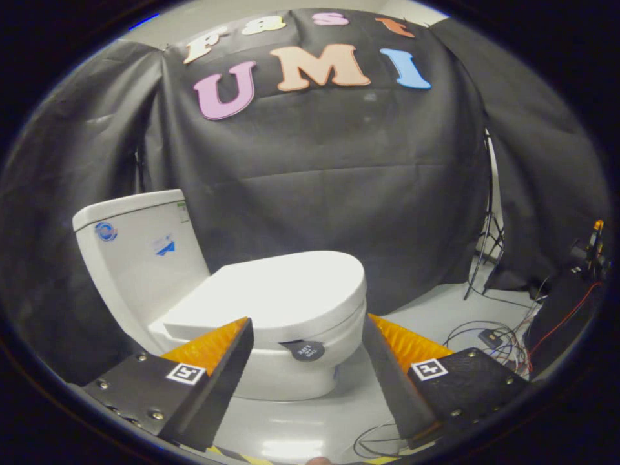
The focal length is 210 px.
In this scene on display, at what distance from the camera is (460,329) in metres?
0.622

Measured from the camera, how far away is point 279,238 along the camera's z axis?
0.805 metres

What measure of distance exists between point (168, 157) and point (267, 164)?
468 millimetres

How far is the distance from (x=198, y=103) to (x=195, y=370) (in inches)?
42.48

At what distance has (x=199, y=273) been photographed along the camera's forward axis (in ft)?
1.848

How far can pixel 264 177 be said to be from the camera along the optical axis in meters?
0.757

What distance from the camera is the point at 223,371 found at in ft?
0.244

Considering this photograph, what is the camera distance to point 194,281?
523 millimetres

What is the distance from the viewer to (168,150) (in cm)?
71.6

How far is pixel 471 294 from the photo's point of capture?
0.827m

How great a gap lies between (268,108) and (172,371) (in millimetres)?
892

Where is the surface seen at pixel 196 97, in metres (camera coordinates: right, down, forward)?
(-0.524, -0.731, 0.676)

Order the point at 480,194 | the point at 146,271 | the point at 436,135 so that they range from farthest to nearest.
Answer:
the point at 480,194
the point at 436,135
the point at 146,271

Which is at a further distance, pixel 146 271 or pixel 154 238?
pixel 154 238

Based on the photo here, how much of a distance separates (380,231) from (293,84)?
0.741 meters

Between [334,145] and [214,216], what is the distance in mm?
574

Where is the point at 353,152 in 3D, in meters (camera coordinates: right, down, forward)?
(0.156, -0.331, 0.699)

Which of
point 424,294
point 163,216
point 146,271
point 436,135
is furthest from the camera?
point 424,294

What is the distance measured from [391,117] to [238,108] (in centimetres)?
59.8

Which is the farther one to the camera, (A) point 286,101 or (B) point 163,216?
(A) point 286,101

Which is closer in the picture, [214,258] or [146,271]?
[146,271]

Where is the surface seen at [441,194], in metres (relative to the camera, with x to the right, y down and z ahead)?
(0.504, -0.175, 0.691)

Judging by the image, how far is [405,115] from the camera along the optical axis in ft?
2.045
